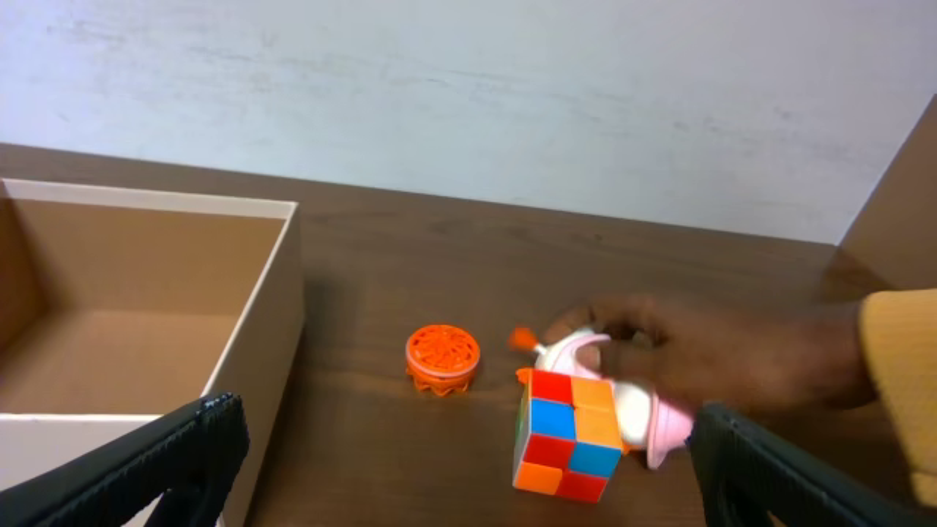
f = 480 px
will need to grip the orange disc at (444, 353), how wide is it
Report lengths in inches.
That'd be about 1.9 inches.
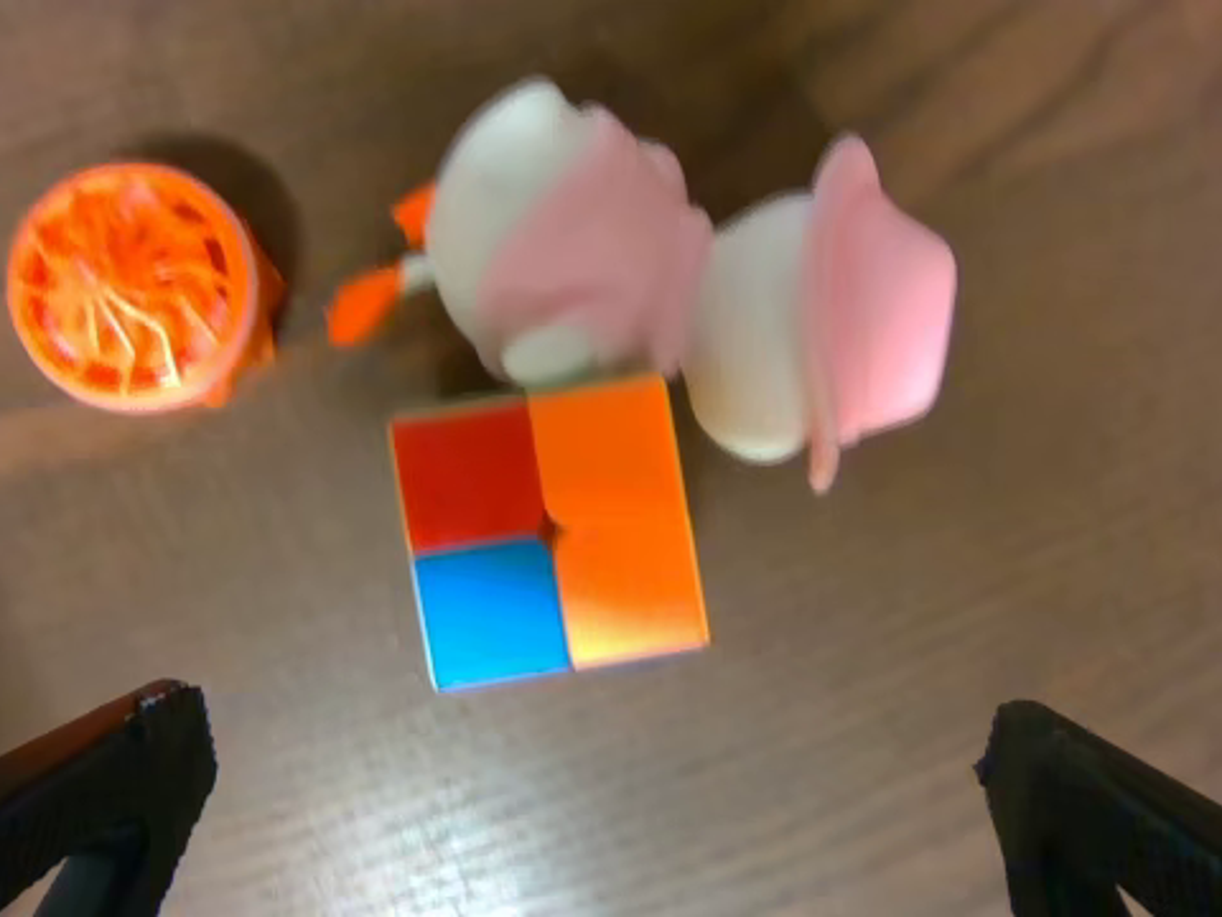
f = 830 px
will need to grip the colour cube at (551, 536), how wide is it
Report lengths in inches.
That'd be about 1.9 inches.
